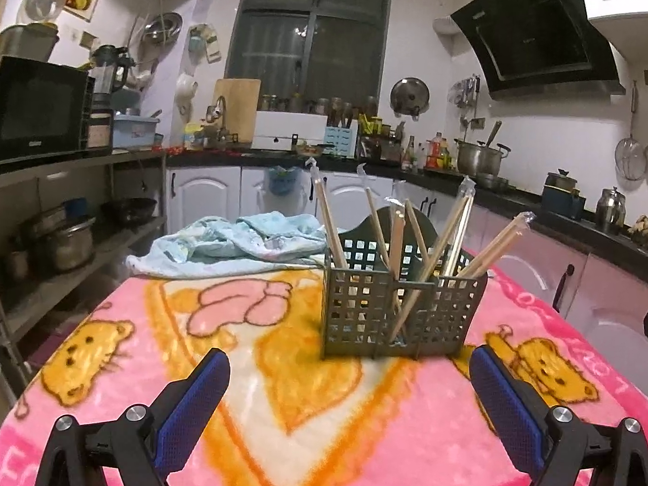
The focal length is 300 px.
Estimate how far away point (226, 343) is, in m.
0.311
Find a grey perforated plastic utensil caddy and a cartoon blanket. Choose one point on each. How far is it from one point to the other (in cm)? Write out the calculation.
Grey perforated plastic utensil caddy: pixel (358, 312), depth: about 29.9 cm
Cartoon blanket: pixel (320, 466), depth: about 18.9 cm
Offset in the image plane: about 11.1 cm
Depth offset = 29.9 - 18.9 = 11.0 cm
Straight-line distance = sqrt(offset in the image plane^2 + depth offset^2) = sqrt(11.1^2 + 11.0^2) = 15.6 cm
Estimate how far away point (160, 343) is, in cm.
28.6
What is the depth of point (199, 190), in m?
1.370
